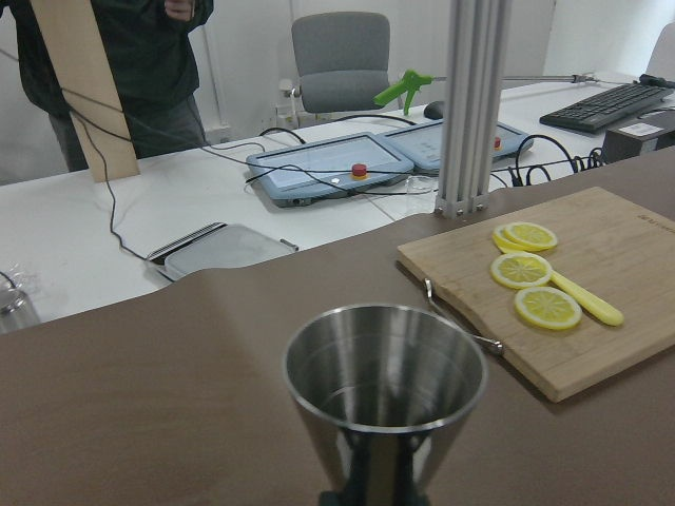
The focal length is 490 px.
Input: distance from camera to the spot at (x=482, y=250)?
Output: 55.3 cm
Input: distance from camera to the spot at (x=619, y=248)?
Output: 55.0 cm
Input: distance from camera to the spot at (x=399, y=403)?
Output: 18.5 cm
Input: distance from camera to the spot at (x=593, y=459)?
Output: 35.3 cm
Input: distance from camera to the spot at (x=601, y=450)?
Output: 35.8 cm
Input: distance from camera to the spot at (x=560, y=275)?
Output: 49.6 cm
